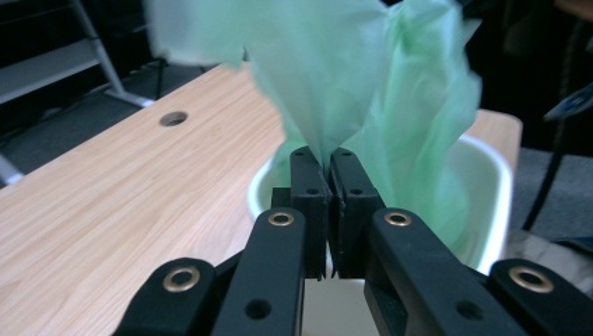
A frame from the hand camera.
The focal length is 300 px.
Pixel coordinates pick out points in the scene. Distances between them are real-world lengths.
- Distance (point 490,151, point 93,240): 39.7 centimetres
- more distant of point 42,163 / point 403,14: point 42,163
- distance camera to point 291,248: 6.4 centimetres
